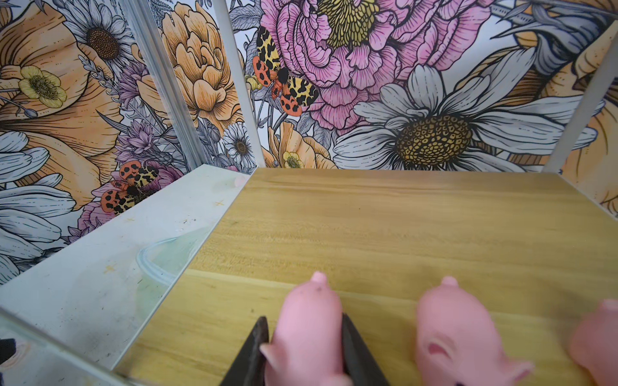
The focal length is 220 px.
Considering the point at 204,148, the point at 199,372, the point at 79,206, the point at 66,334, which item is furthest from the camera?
the point at 204,148

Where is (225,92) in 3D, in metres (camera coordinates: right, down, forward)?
(-0.186, -0.248, 0.517)

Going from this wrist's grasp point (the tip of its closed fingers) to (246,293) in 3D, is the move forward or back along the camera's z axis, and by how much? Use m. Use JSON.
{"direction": "forward", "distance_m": 0.040}

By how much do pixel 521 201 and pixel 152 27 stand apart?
28.86 inches

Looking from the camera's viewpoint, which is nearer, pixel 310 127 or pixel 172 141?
pixel 310 127

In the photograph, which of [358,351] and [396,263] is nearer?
[358,351]

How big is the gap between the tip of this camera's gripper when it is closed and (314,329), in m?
0.015

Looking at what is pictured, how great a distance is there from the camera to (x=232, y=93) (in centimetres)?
50.9

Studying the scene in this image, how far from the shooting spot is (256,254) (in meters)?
0.157

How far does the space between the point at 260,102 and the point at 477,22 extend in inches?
14.80

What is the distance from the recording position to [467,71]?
284mm

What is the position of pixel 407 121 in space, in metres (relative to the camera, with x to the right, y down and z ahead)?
(0.169, -0.125, 0.351)

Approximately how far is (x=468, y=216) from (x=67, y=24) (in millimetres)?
712

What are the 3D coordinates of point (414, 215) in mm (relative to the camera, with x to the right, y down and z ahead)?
(87, 9, 170)

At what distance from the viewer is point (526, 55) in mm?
252

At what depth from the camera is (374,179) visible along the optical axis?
0.215 m

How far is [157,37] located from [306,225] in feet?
2.064

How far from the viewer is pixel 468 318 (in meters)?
0.086

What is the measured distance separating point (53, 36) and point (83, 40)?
4.3 centimetres

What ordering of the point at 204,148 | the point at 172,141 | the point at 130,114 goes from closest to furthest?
1. the point at 130,114
2. the point at 172,141
3. the point at 204,148

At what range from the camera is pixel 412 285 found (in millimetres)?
127

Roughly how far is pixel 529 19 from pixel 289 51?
0.318 meters

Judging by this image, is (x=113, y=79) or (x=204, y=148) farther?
(x=204, y=148)

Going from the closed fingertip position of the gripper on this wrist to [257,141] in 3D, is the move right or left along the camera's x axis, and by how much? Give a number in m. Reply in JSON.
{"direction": "left", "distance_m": 0.051}

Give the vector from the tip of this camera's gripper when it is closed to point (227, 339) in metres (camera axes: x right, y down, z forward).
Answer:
(-0.039, 0.017, 0.021)

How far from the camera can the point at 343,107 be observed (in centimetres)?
39.2

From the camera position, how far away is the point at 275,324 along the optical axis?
0.388 feet
